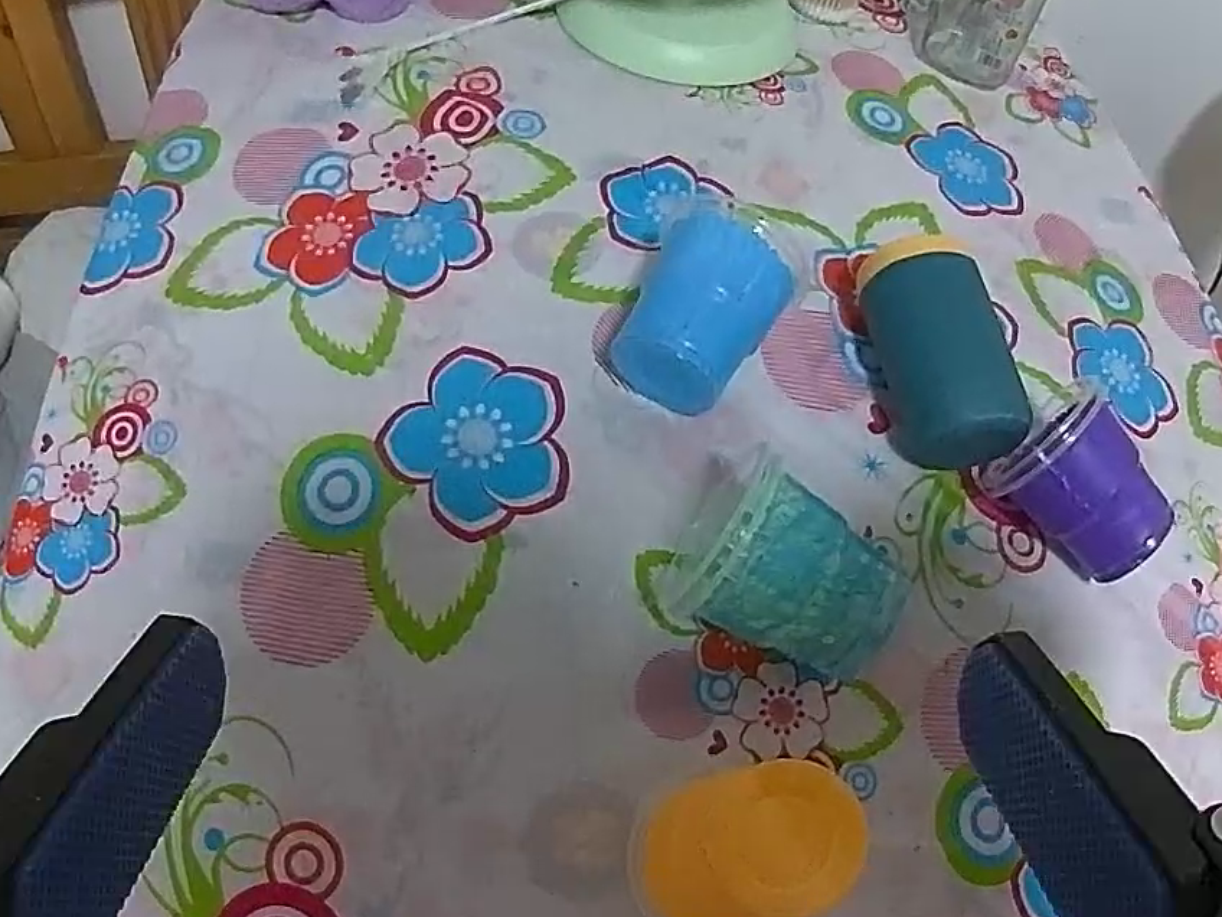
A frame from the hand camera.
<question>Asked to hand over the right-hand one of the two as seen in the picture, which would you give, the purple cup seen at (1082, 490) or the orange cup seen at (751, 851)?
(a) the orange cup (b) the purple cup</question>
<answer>(b) the purple cup</answer>
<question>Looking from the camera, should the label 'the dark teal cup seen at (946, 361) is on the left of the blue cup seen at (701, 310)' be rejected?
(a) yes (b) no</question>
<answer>(a) yes</answer>
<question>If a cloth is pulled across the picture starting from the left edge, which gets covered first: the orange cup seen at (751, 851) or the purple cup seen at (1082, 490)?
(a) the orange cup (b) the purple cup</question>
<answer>(a) the orange cup</answer>
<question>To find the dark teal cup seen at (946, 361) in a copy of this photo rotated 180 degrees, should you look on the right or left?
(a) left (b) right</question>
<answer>(a) left</answer>
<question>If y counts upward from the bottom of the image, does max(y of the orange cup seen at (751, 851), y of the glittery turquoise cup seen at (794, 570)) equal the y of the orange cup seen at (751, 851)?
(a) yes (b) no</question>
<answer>(b) no</answer>
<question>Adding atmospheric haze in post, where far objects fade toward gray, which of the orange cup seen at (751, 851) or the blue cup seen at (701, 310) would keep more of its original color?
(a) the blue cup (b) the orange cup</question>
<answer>(b) the orange cup</answer>
